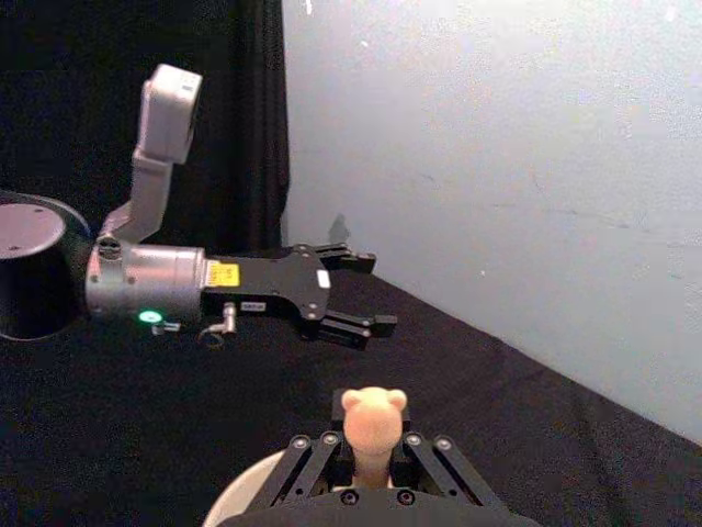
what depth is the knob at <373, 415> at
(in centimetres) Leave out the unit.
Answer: 12.5
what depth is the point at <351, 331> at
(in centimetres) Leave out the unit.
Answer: 32.1
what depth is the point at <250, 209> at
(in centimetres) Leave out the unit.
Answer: 95.0
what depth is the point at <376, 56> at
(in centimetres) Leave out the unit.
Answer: 67.3
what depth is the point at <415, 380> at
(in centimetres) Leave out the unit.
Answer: 45.9
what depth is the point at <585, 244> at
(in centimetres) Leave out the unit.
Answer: 45.2
